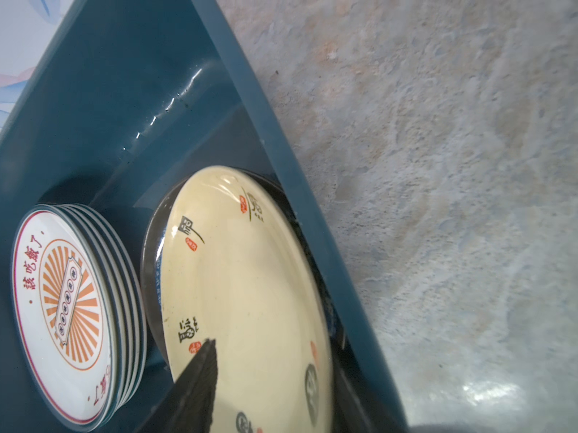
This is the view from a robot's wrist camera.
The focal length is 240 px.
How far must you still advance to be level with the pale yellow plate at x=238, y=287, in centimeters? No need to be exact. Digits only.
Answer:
4
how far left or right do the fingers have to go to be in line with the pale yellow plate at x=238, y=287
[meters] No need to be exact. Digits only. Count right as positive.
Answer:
-0.02
